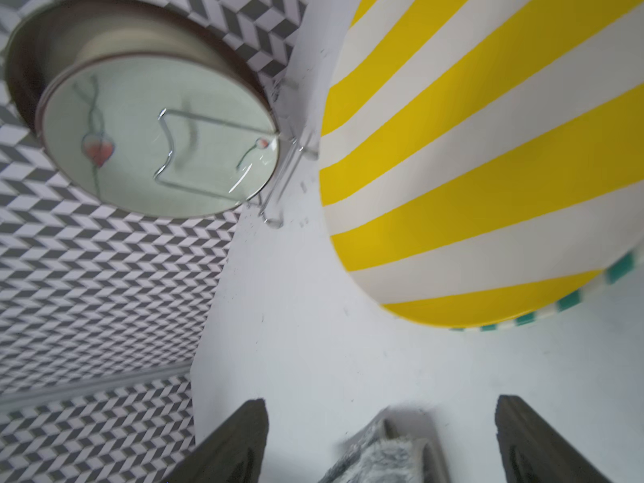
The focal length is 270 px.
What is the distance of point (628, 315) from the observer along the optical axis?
90mm

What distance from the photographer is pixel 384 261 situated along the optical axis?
0.18 meters

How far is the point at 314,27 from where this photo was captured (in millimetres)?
281

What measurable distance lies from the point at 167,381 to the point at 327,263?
836 mm

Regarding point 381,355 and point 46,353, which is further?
point 46,353

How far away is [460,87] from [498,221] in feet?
0.24

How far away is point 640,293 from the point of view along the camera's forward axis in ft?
0.29

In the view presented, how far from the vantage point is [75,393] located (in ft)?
2.46

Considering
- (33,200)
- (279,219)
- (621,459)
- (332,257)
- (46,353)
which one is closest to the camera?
(621,459)

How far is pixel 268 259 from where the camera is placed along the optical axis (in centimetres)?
35.8

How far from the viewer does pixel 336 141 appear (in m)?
0.22

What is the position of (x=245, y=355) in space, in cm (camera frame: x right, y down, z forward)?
(-11.0, 15.7, 41.1)

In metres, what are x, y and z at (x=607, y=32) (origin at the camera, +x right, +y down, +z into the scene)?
(0.108, -0.074, 0.092)

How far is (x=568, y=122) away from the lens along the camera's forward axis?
0.339ft

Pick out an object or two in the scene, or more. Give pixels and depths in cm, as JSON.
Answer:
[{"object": "cloth", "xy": [379, 459], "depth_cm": 17.8}, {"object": "yellow-and-white striped plate", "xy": [502, 168], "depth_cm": 12.7}, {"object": "pale plate", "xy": [157, 137], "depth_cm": 25.0}]

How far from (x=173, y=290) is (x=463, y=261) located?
676mm

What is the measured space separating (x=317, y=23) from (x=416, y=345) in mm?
295
